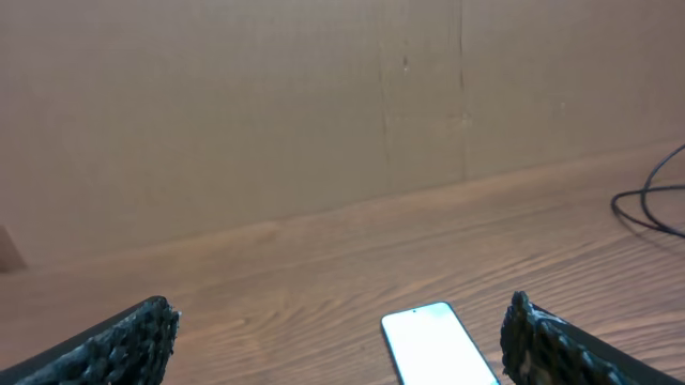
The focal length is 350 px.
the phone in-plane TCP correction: Right 8.5 cm; down 19.4 cm
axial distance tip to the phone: 14.0 cm
